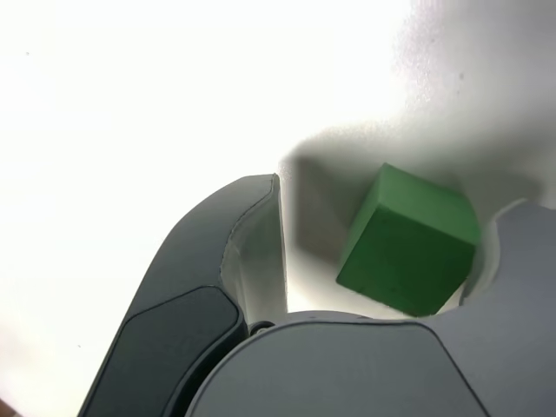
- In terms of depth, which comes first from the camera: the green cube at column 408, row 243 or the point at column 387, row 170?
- The green cube at column 408, row 243.
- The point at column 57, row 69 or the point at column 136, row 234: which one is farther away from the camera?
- The point at column 136, row 234.
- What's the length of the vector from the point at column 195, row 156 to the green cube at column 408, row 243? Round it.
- 11 centimetres.
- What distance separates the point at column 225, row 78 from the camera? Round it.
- 15 centimetres.
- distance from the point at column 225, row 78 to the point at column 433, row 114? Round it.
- 9 centimetres.
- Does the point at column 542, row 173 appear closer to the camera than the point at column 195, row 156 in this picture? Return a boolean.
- True
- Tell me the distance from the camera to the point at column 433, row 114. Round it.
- 13 centimetres.
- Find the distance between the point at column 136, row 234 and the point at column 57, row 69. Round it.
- 10 centimetres.
